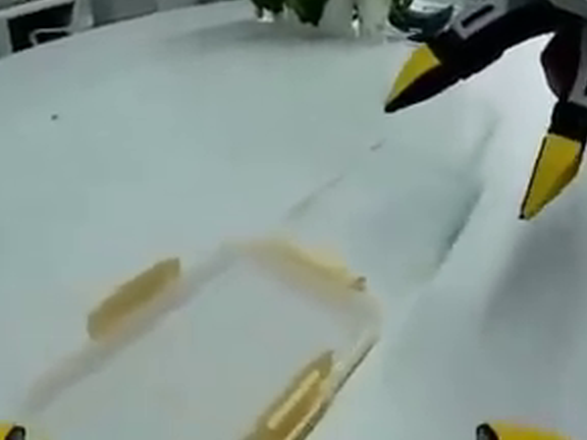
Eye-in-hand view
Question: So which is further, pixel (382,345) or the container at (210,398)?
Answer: pixel (382,345)

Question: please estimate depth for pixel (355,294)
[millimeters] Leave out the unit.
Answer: 247

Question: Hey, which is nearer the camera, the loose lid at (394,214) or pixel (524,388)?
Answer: pixel (524,388)

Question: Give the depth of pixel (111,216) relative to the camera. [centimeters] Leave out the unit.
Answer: 30.1

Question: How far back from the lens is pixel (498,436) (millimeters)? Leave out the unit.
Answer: 95

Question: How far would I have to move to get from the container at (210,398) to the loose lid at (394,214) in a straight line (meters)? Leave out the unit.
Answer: 0.193

